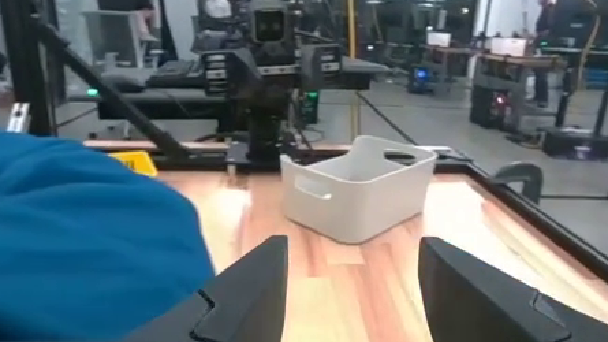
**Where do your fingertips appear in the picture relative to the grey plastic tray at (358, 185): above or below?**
Below

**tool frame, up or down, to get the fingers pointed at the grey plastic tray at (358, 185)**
Down

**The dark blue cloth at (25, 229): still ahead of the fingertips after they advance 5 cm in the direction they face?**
No

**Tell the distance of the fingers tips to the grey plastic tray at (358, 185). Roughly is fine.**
38 cm

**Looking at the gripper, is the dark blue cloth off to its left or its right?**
Left

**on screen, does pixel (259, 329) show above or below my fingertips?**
Below

